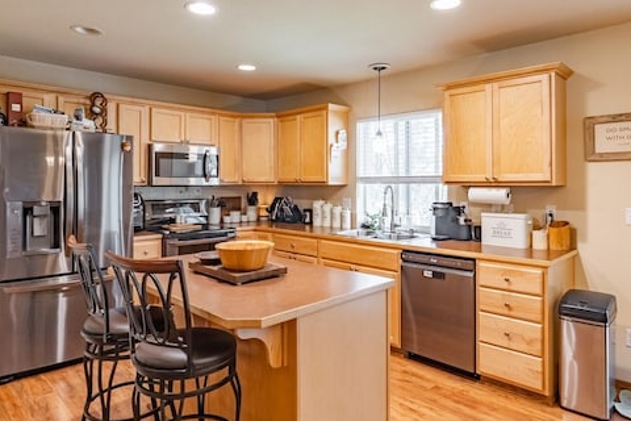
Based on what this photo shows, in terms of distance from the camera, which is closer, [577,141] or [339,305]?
[339,305]

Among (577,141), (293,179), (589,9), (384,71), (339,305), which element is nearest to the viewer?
(339,305)

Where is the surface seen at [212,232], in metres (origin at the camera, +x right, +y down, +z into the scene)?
(-1.01, 0.21, 4.40)

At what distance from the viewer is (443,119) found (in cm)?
358

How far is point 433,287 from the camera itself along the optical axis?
10.9ft

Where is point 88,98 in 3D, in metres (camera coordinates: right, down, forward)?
(-2.04, -1.02, 4.00)

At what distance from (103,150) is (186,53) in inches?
40.5

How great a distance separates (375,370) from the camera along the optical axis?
217 cm

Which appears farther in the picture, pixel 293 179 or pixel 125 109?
pixel 293 179

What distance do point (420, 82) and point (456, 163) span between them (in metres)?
1.03

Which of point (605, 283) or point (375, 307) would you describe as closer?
point (375, 307)

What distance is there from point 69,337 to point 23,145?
1444 mm

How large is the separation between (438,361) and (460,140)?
1.70 metres

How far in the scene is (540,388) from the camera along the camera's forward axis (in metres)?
2.81

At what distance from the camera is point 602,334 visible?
8.45ft

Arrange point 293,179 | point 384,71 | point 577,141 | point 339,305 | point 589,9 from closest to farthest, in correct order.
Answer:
point 339,305, point 589,9, point 577,141, point 384,71, point 293,179

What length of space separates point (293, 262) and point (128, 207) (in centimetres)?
180

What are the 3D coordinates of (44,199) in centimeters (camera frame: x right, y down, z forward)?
(-194, -9, 324)

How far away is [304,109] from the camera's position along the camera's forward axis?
4774 mm

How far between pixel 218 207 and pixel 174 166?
81 centimetres

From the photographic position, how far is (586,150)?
3082mm

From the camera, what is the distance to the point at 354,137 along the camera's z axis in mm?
4728

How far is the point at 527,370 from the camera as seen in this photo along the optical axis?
2866 millimetres
